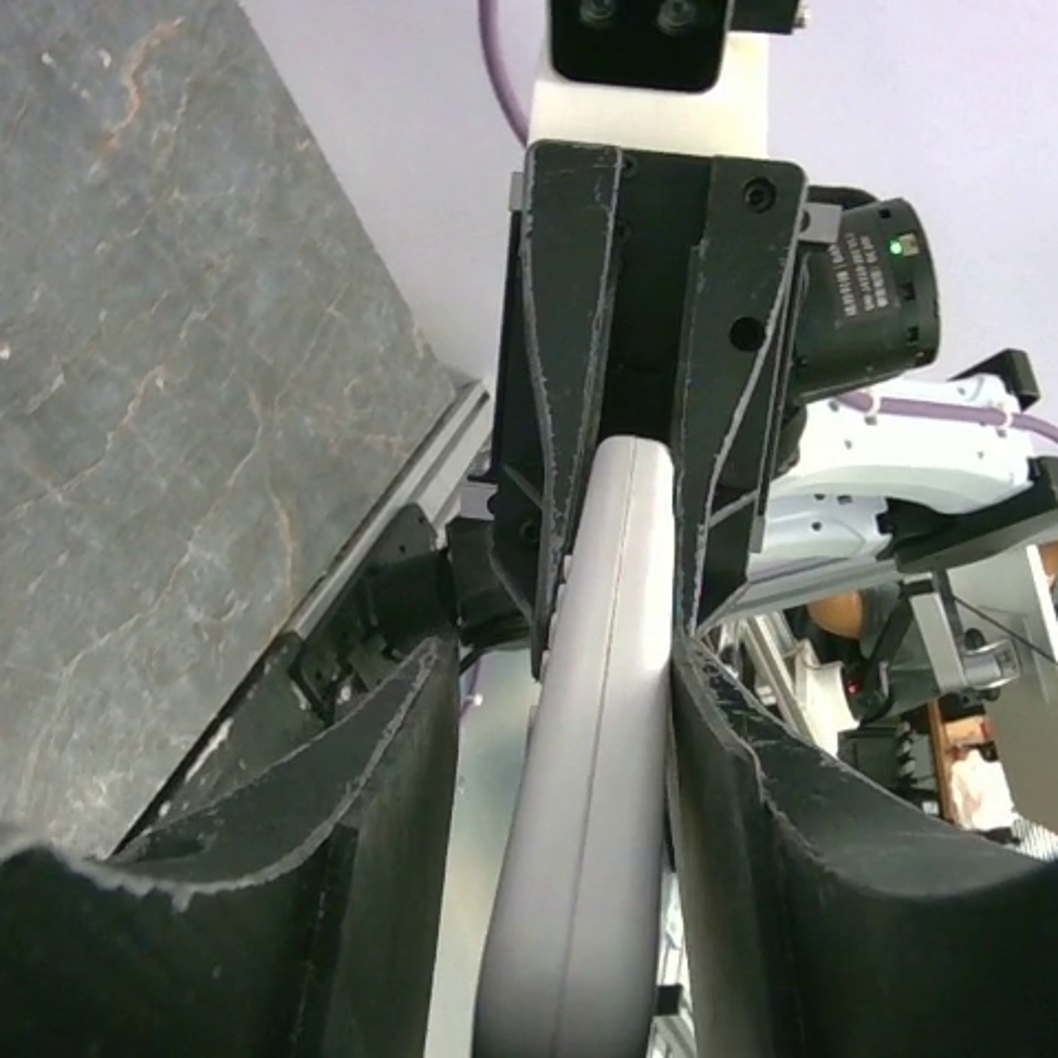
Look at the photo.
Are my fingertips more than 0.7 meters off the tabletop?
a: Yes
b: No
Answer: b
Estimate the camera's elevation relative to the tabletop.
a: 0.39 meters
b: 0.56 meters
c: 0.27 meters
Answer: a
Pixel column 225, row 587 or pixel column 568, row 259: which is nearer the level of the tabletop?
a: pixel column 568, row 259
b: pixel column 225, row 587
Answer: b
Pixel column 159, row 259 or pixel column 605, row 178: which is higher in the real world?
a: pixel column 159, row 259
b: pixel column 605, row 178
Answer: b
